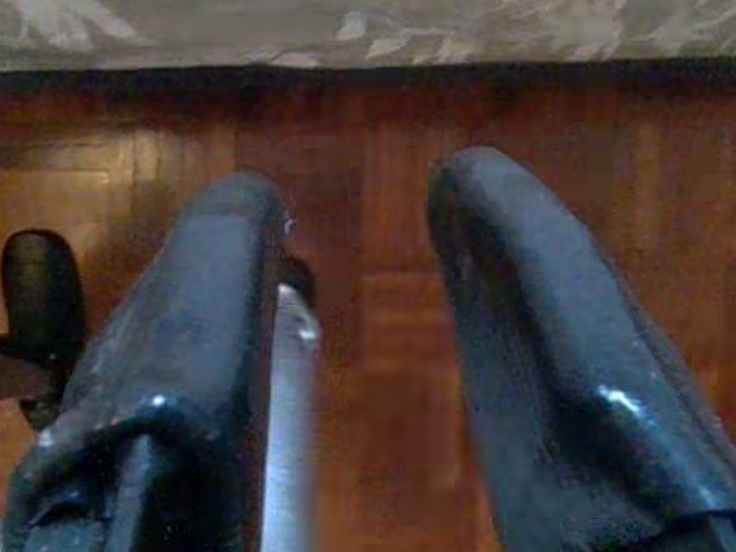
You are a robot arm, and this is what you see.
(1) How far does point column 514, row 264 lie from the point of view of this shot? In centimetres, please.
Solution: 7.0 centimetres
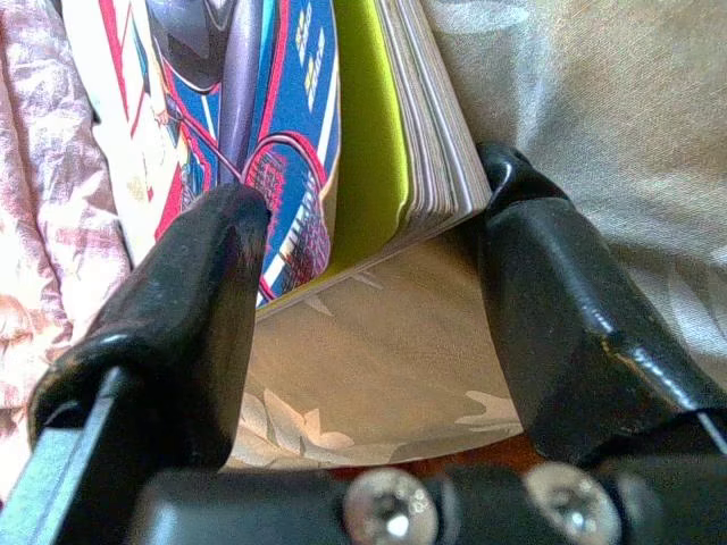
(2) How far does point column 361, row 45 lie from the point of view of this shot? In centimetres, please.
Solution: 8.2 centimetres
